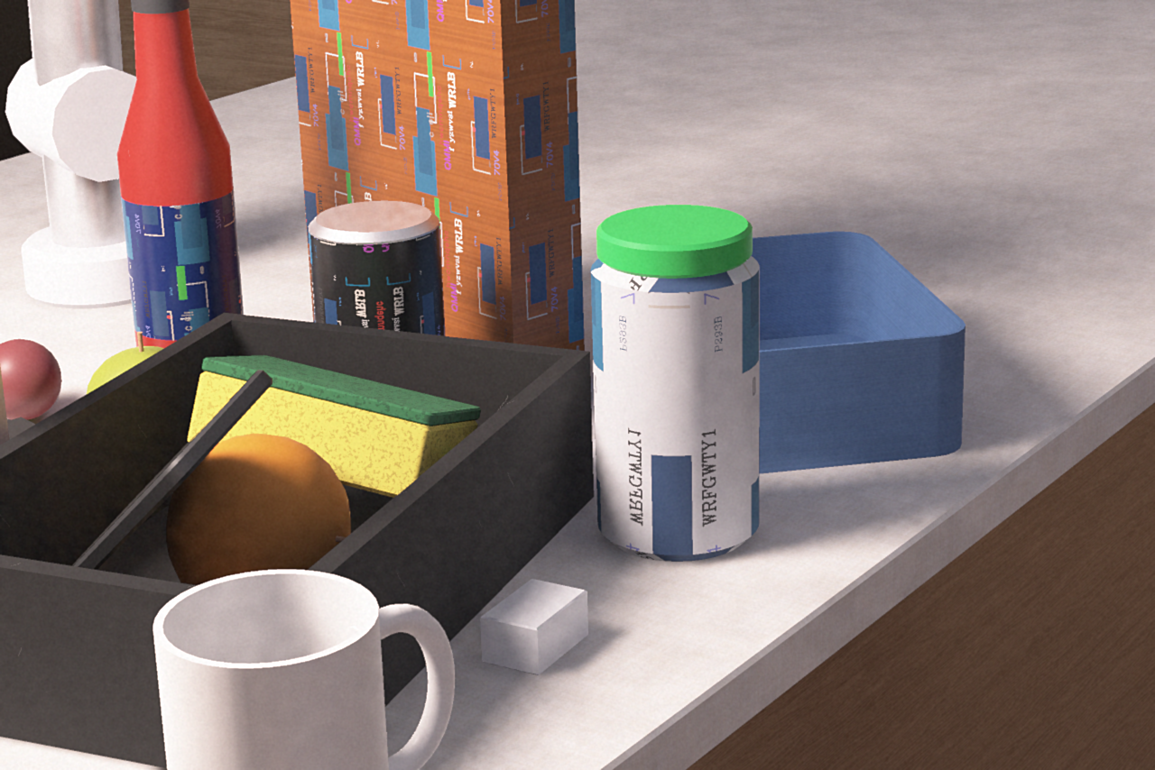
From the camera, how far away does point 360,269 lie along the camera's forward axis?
3.692 ft

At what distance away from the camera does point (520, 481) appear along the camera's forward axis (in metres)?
1.02

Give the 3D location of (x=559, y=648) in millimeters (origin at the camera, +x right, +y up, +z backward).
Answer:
(-7, -110, -954)

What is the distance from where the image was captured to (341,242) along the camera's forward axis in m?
1.12

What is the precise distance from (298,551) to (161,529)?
15.8 cm

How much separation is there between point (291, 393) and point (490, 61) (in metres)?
0.25

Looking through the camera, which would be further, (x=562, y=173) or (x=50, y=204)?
(x=50, y=204)

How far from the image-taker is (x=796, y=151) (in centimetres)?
174.4

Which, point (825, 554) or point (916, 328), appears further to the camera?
point (916, 328)

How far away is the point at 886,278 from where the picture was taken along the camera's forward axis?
1268 mm

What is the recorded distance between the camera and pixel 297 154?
177.6 cm

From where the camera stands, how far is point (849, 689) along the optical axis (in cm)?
278.2

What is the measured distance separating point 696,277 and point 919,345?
0.594 feet

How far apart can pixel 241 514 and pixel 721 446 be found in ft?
0.72

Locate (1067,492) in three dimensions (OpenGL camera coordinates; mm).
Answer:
(715, -157, -3333)

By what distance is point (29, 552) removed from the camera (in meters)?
1.01

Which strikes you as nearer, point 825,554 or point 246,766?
point 246,766
